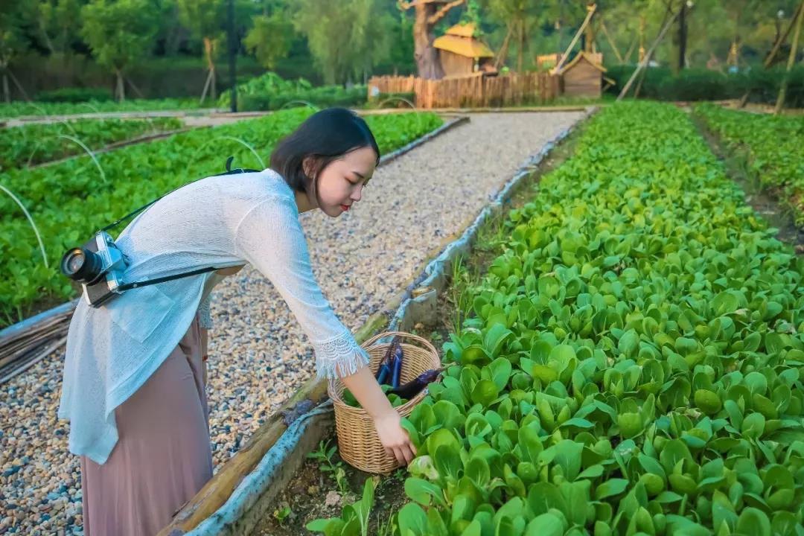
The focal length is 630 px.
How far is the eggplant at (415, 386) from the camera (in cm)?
213.9
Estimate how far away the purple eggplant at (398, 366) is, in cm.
235.4
